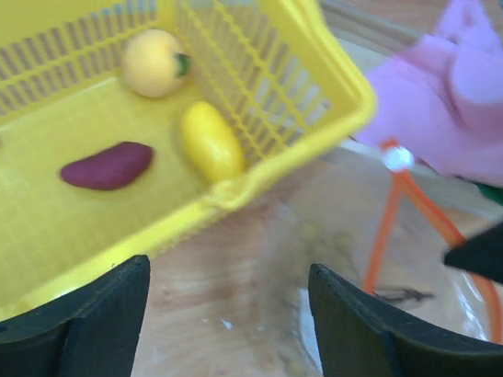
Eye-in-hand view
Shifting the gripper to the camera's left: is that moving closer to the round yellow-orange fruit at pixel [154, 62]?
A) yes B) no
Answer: A
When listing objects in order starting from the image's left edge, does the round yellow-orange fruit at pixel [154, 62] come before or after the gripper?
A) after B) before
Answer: B
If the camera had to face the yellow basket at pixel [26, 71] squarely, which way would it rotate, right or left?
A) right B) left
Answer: B
